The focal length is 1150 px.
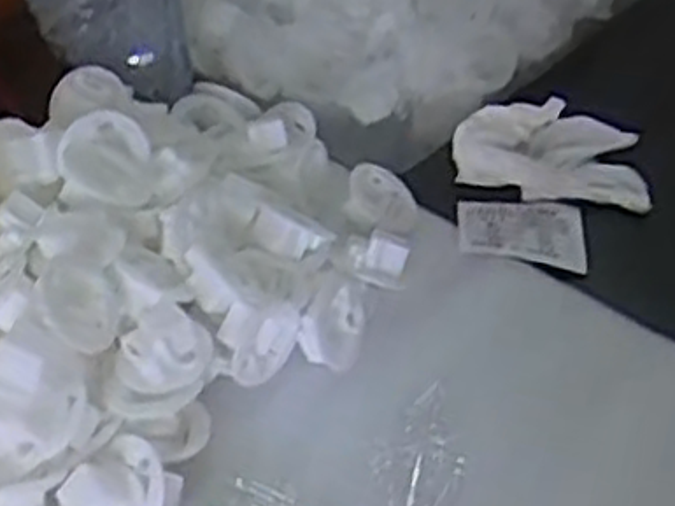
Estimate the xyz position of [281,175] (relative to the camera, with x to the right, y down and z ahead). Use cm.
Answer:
(-2.3, -3.2, 46.8)

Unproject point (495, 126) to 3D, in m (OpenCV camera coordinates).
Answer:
(0.069, -0.055, 0.505)

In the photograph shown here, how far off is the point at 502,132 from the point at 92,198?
7.73 inches

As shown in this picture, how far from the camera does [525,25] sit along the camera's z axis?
0.551 meters

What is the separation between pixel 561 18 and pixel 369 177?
0.146 meters

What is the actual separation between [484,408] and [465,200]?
5.03 inches

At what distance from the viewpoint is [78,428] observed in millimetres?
367

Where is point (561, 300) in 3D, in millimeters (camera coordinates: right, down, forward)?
(86, 18, 444)

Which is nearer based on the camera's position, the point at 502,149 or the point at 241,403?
the point at 241,403

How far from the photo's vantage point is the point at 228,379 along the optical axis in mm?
402

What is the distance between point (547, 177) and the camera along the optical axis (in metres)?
0.502

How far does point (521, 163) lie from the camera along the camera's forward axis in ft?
1.642

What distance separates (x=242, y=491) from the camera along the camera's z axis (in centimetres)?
37.6

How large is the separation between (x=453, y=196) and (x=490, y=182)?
0.057 ft

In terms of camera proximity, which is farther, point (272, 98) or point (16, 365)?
point (272, 98)

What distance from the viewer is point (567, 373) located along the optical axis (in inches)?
16.35

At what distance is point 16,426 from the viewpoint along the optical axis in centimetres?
35.1

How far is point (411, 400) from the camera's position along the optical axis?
1.324 ft

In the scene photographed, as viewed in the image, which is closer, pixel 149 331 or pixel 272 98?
pixel 149 331

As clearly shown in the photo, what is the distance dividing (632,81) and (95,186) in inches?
10.48

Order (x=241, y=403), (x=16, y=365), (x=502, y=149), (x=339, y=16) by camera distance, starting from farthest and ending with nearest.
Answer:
1. (x=339, y=16)
2. (x=502, y=149)
3. (x=241, y=403)
4. (x=16, y=365)

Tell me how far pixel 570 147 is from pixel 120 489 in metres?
0.261

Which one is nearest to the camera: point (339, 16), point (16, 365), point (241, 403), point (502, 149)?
point (16, 365)
